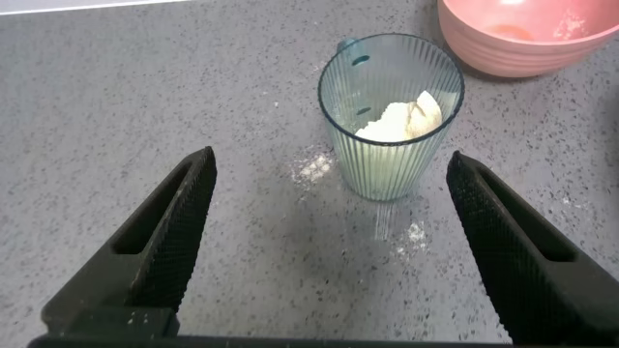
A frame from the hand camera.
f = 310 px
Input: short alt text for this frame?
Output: Gripper over a cup holding white stuff, pink bowl nearby
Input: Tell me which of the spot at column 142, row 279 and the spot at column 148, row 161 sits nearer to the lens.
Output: spot at column 142, row 279
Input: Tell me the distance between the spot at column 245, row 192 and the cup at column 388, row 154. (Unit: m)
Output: 0.157
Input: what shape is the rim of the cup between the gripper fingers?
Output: The rim is round.
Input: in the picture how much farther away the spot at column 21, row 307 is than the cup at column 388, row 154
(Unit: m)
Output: 0.103
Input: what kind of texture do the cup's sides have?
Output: The sides have vertical ribs running down them.
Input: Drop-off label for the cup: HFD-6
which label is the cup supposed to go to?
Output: The cup should go to HFD-6.
